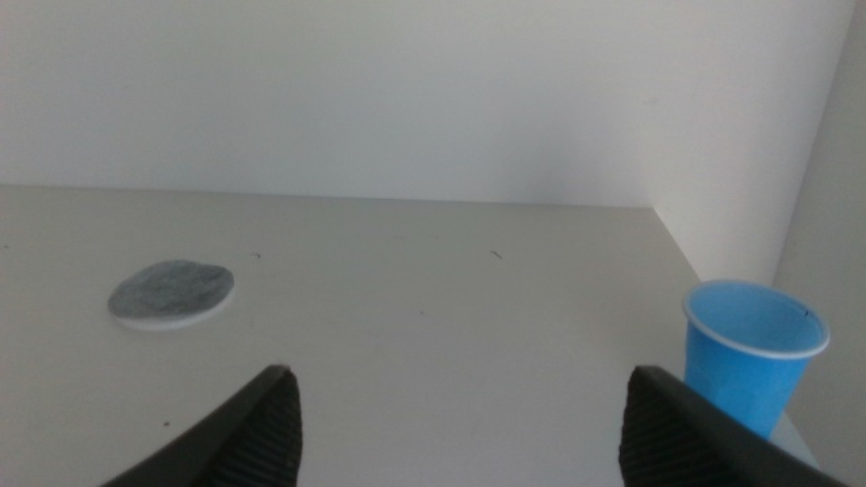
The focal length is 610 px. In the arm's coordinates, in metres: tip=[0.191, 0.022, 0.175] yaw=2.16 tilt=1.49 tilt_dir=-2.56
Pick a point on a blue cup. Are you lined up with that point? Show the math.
Blue cup: pixel (750, 355)
Spot straight below the gripper: below the image
Offset right in the image ~ 0.154 m
Offset up in the image ~ 0.162 m
Image right, in the arm's axes = (cos(yaw), sin(yaw)) = (cos(2.16), sin(2.16)) = (-0.556, 0.831)
Image up, in the arm's axes = (-sin(yaw), cos(yaw)) = (-0.831, -0.556)
Move = offset right * image right + offset up * image up = 0.154 * (-0.556, 0.831) + 0.162 * (-0.831, -0.556) = (-0.220, 0.038) m
New position = tip + move = (0.191, 0.022) + (-0.220, 0.038) = (-0.029, 0.060) m
Length of the move = sqrt((-0.220)**2 + 0.038**2) = 0.223 m
Lined up (within 0.02 m)? 0.223 >= 0.02, so no
